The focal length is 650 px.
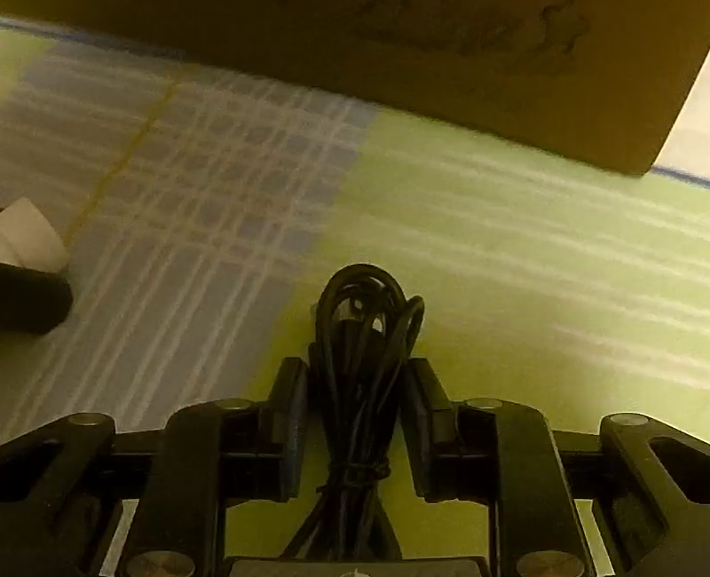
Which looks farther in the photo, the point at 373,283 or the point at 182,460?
the point at 373,283

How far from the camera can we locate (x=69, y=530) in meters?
0.068

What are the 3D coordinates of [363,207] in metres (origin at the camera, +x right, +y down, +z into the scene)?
(0.003, -0.025, 0.205)

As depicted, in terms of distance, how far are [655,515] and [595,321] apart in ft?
0.403

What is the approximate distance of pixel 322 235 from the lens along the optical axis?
20.1cm

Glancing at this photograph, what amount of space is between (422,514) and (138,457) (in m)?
0.087

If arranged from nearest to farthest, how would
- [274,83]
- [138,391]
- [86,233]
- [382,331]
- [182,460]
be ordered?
[182,460], [382,331], [138,391], [86,233], [274,83]

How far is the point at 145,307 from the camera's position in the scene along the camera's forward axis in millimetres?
190

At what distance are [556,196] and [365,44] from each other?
78mm

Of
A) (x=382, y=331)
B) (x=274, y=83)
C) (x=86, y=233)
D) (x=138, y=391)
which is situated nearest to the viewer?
(x=382, y=331)

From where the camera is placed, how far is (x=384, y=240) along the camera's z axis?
7.87 inches

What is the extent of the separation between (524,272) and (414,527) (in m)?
0.082

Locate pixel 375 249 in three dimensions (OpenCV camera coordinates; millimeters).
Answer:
(6, -11, 198)

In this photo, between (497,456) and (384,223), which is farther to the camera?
(384,223)

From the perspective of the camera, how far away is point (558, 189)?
20.8 centimetres

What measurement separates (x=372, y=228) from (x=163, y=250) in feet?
0.213

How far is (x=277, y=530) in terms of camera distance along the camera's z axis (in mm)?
146

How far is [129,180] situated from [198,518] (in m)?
0.167

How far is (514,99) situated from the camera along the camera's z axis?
0.198 meters

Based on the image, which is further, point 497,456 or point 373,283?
point 373,283

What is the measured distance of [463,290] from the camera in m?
0.191

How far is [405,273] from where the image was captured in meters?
0.194

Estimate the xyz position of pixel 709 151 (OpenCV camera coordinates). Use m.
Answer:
(0.130, -0.047, 0.214)
